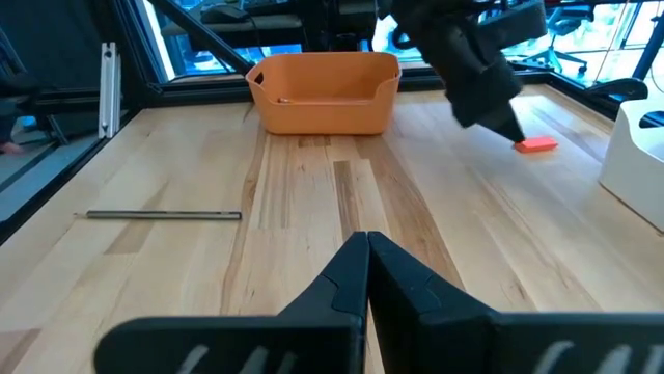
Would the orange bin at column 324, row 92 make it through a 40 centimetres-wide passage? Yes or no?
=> Yes.
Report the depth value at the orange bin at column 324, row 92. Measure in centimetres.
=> 56.1 centimetres.
